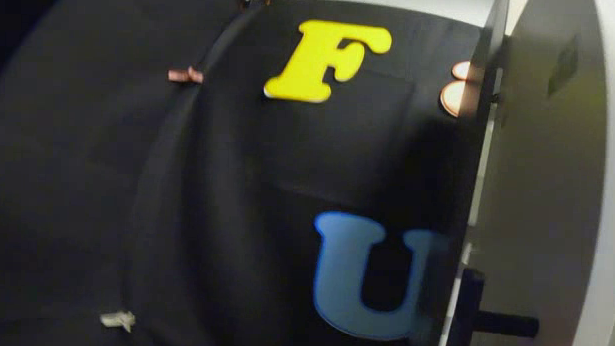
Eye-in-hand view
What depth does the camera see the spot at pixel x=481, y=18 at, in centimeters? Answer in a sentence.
The distance between the lens and the spot at pixel x=481, y=18 is 81.8cm.
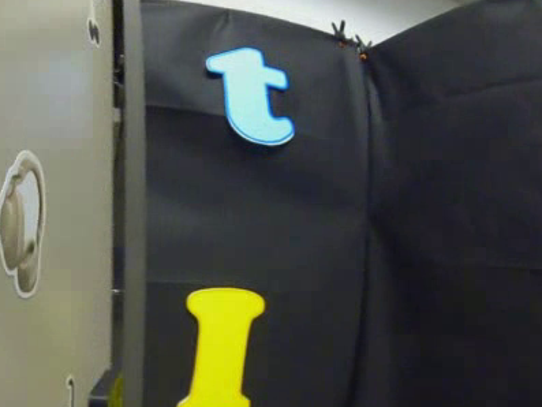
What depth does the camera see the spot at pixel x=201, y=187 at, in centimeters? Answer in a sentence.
The distance between the lens and the spot at pixel x=201, y=187 is 67.7cm.
